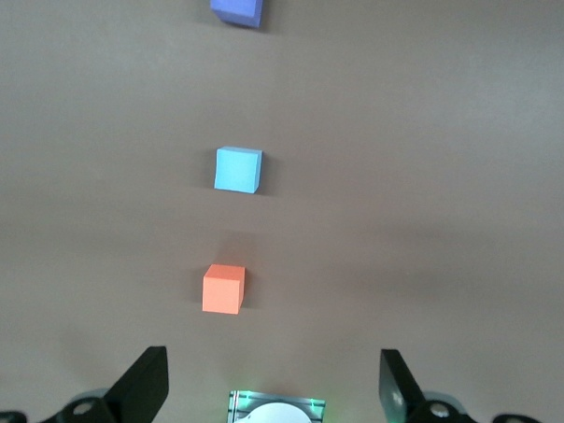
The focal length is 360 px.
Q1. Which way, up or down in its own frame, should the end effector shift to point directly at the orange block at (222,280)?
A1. down

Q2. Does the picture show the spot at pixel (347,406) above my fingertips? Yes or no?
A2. no

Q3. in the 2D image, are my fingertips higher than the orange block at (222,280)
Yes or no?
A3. no

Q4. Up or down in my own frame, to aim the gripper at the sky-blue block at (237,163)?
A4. up

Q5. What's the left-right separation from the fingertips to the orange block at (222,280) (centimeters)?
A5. 11.4 to the left

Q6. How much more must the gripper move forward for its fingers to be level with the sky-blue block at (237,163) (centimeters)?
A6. 39.3

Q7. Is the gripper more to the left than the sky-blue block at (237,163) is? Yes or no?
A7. no

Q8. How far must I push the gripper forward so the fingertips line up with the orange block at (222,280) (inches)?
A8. 16.7

